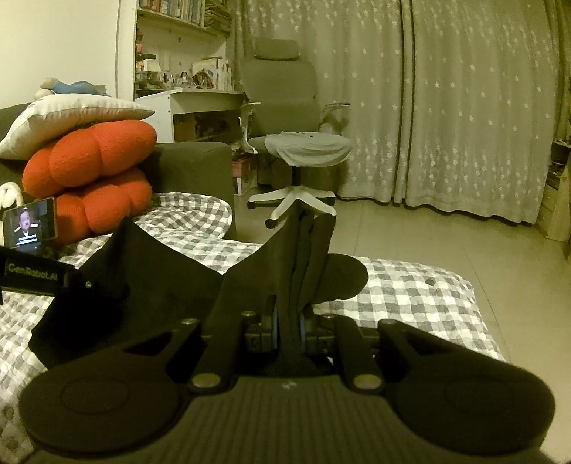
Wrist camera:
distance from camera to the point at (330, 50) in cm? The z-distance from the camera to the point at (330, 50) is 151 centimeters.
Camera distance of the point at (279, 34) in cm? The camera sees the point at (279, 34) at a depth of 155 centimeters.
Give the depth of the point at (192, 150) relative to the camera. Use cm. In this image, the depth of the point at (192, 150) is roughly 66 centimeters.
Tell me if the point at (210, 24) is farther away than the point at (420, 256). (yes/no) Yes
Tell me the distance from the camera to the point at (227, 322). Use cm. The point at (227, 322) sits 9 centimeters from the camera.
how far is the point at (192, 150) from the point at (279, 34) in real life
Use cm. The distance of the point at (279, 34) from the point at (192, 150) is about 148 centimeters.
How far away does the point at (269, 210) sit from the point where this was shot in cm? The point at (269, 210) has a depth from the camera of 167 centimeters.
